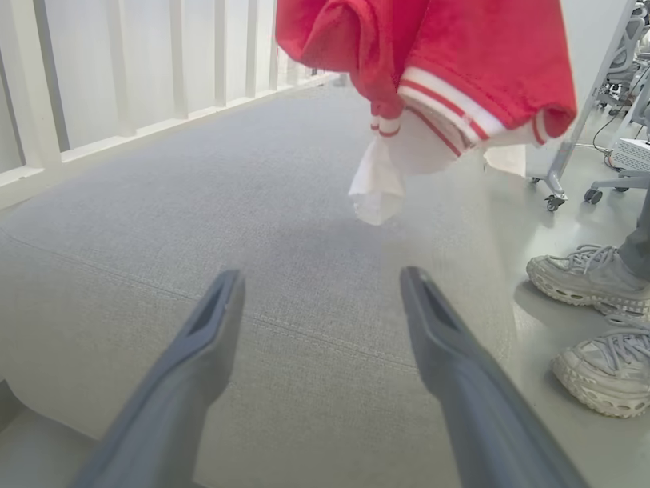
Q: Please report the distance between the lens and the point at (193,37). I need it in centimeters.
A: Estimated at 95.7 centimeters.
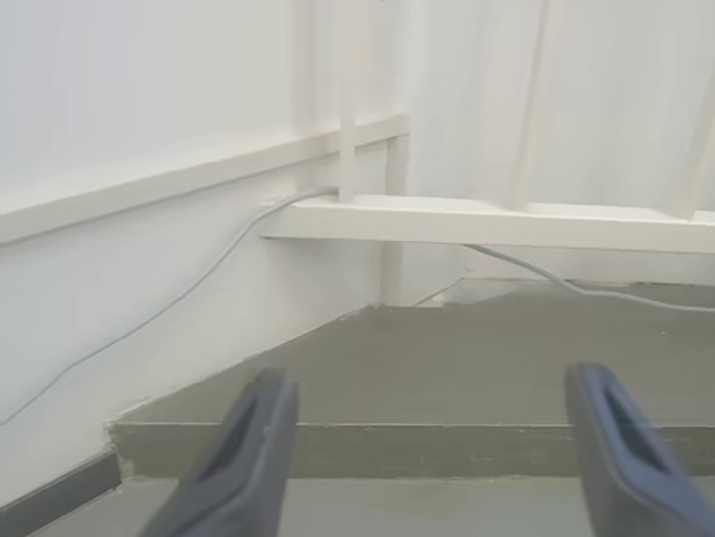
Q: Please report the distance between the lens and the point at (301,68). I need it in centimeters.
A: Estimated at 70.6 centimeters.
